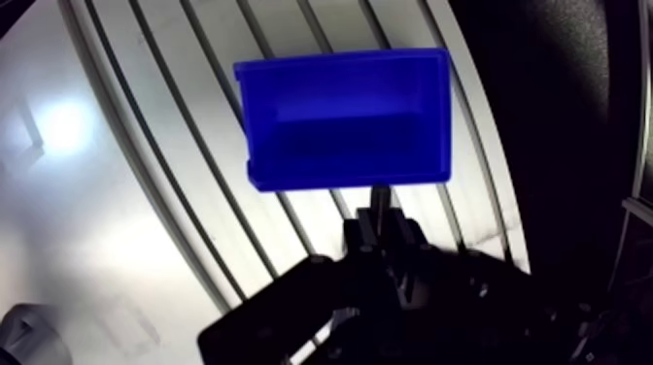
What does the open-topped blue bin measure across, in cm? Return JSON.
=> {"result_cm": 10.3}
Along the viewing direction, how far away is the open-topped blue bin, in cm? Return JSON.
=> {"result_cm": 33.9}
